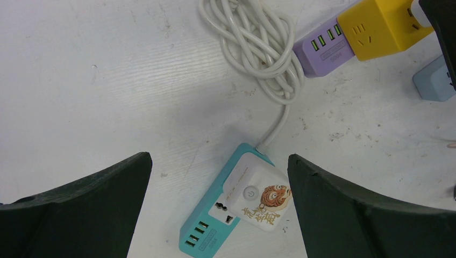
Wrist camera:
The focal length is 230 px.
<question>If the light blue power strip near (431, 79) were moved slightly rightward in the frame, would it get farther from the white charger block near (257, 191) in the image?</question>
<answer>yes</answer>
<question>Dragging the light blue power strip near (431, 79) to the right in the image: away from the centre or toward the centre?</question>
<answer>away from the centre</answer>
